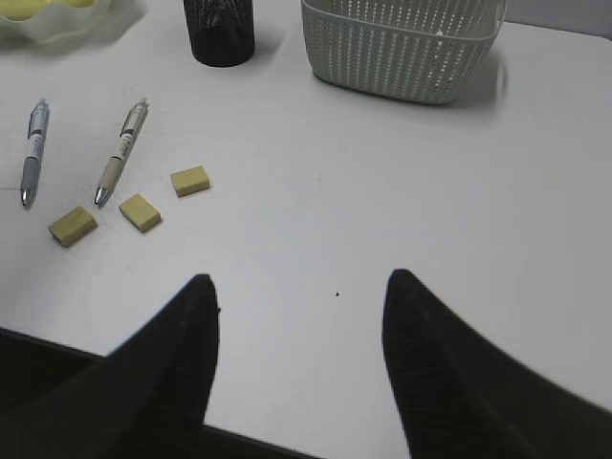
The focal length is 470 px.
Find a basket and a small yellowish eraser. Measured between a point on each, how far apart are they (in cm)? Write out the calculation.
Basket: pixel (408, 50), depth ≈ 45.4 cm
Small yellowish eraser: pixel (143, 215), depth ≈ 39.4 cm
Gap in the image plane ≈ 28.3 cm
Depth gap = 45.4 - 39.4 = 6.0 cm
Straight-line distance = √(gap in the image plane² + depth gap²) = √(28.3² + 6.0²) = 28.9 cm
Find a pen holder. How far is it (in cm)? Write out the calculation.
Location: (220, 24)
Opposite edges: (188, 33), (252, 33)
Apparent span = 252 - 188 = 64 px
Physical span ≈ 7.1 cm
Depth = focal length · physical span / apparent span = 470 · 7.1 / 64 = 52.1 cm
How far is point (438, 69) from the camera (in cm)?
46.4
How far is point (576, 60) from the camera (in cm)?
56.7
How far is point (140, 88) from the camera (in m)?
0.510
